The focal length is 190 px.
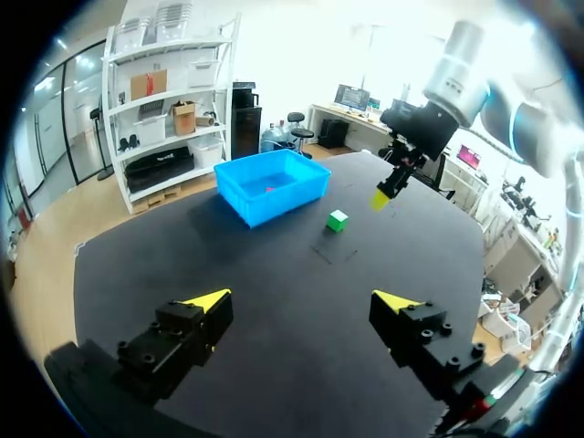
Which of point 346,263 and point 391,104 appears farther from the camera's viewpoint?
point 391,104

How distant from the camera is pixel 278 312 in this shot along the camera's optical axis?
9.61 inches

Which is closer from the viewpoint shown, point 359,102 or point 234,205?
point 234,205

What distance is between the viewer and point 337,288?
0.289 meters

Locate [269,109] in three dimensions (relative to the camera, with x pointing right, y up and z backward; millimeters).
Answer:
(-397, 1464, -2132)

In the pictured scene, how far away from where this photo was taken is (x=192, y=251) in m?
0.298

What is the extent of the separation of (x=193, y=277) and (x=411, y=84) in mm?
3551

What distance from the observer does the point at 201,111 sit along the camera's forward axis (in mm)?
1600

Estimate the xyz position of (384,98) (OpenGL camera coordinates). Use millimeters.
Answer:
(1440, 2146, -2552)

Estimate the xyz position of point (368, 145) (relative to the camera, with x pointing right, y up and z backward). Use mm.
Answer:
(1098, 1262, -2808)

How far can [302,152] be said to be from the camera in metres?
2.583

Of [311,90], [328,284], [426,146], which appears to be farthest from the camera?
[311,90]

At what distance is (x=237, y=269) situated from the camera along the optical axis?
0.288 meters

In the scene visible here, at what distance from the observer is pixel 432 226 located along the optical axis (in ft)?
1.545

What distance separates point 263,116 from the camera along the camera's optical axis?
6.968 ft

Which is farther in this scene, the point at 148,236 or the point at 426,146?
the point at 148,236

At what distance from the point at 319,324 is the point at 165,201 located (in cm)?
177.5

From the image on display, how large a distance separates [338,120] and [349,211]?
285.0 cm

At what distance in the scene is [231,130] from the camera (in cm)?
175.3

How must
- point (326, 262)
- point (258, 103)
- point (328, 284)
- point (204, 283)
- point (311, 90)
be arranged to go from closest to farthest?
point (204, 283), point (328, 284), point (326, 262), point (258, 103), point (311, 90)

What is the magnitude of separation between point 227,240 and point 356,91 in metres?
3.180

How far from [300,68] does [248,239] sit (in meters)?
2.776

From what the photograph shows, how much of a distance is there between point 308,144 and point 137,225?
9.752 feet
